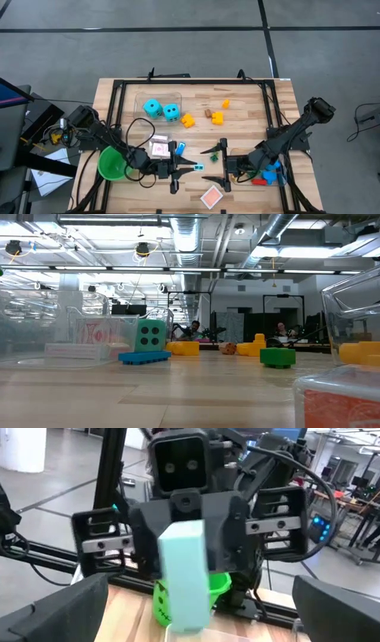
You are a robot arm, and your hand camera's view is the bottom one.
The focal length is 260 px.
Checking: how far is pixel [354, 635] from the pale cyan brick located at [184, 585]? In metres, please. Tell me briefly.
Estimated: 0.06m.
How far from the camera would you say pixel [45, 535] is? In metres, please. Tell me briefly.
2.37m.
Check if the pale cyan brick located at [184, 585] is closer to camera than pixel [375, 455].
yes
What is the Euclidean distance between pixel [45, 535] and pixel [374, 440]? In metres, please. Tell me briefly.
Looks like 5.76m.
What depth would a depth sensor at the camera report for pixel [144, 628]? In metres, please. Tell me briefly.
Roughly 0.53m.
depth from camera for pixel [354, 635]
In metres, please. Tell me briefly.
It's roughly 0.08m from the lens.
